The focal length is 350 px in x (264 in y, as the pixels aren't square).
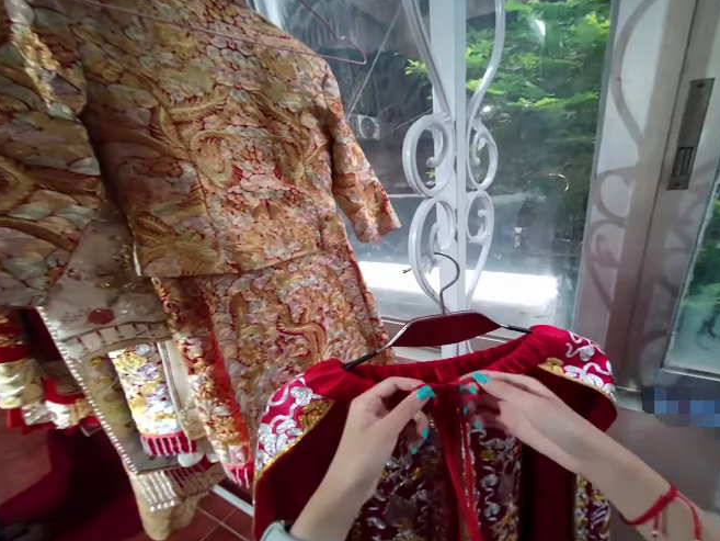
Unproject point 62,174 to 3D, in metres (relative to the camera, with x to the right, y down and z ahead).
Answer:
(-0.303, -0.132, 0.400)

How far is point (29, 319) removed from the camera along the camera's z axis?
2.096 ft

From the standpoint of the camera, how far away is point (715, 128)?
1.351 ft

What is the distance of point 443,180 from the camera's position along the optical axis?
34.0cm

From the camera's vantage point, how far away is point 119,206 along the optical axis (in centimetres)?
46.1

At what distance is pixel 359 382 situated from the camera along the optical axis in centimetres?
36.7

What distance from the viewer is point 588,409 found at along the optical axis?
39.8 centimetres

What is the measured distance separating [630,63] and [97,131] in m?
0.664

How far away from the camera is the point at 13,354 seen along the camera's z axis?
23.75 inches

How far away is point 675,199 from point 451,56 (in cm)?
44.0

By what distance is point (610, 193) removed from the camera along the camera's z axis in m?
0.518

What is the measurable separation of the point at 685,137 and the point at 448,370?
1.734 ft

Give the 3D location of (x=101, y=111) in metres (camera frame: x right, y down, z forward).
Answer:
(-0.258, -0.214, 0.386)

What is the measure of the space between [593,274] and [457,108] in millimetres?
466

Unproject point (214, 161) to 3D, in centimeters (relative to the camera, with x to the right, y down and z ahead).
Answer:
(-18.1, -18.5, 47.0)

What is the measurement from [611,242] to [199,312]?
66.1cm

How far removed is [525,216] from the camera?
0.625 m

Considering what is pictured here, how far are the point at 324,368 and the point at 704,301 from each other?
92.38 inches
